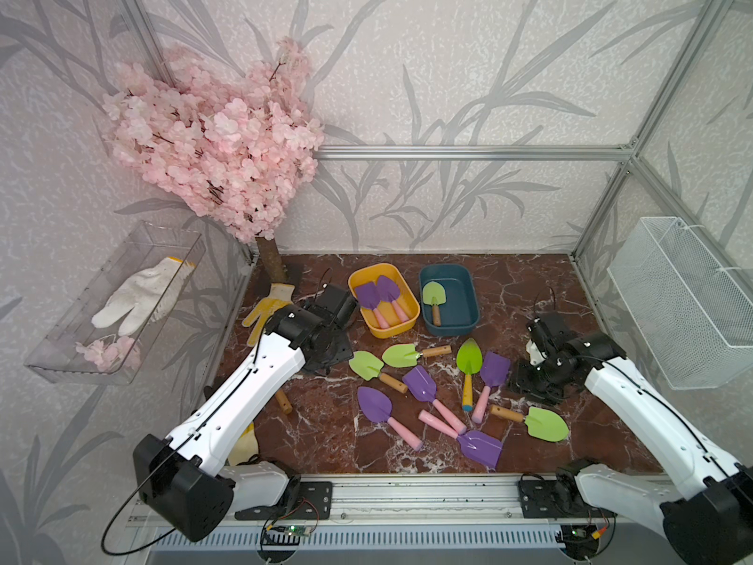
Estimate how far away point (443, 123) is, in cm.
93.1
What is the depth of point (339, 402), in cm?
89.1
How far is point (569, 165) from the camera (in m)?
1.02
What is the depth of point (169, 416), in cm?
85.9
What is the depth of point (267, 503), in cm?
60.9
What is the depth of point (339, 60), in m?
0.81
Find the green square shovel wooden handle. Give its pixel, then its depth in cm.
(433, 294), 110.8 cm
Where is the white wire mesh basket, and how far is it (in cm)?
(706, 335), 61.8 cm
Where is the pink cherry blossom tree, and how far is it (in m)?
(236, 143), 0.673 m
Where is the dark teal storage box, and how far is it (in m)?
(460, 315), 1.046 m
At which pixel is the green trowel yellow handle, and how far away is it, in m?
(468, 357), 0.969 m
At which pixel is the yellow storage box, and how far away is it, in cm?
(388, 306), 108.5 cm
